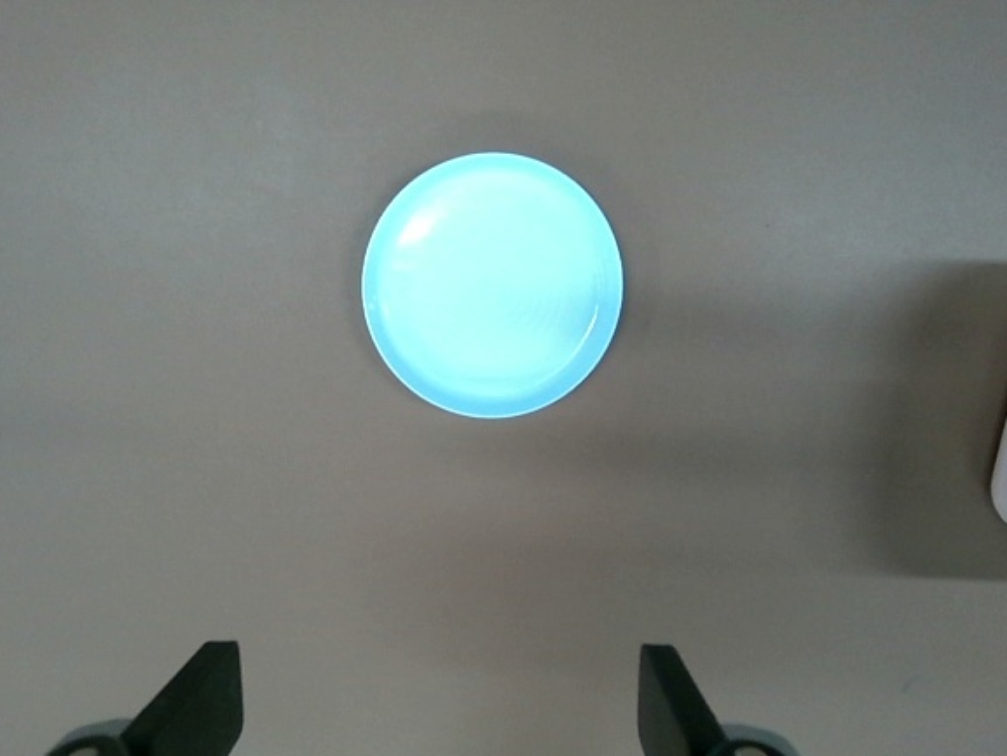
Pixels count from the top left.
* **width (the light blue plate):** 0.19 m
